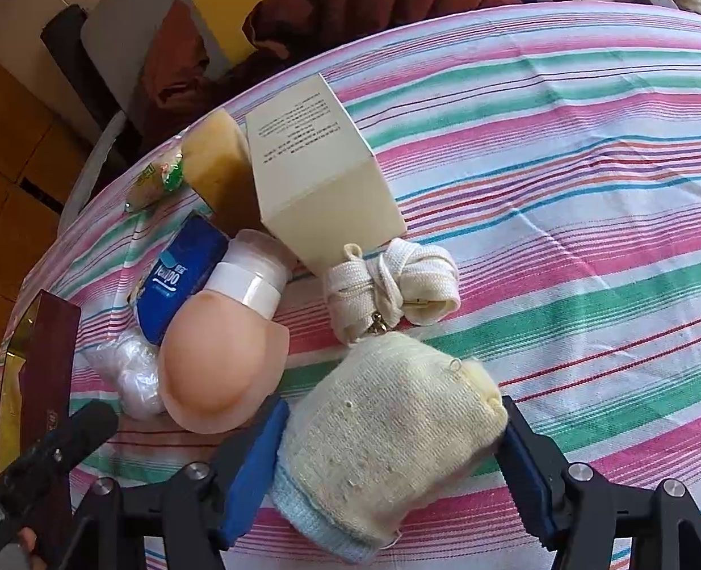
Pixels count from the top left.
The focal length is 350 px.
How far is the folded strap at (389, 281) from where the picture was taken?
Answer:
127 mm
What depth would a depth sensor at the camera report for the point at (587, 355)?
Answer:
108 mm
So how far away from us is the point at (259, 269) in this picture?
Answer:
153 mm
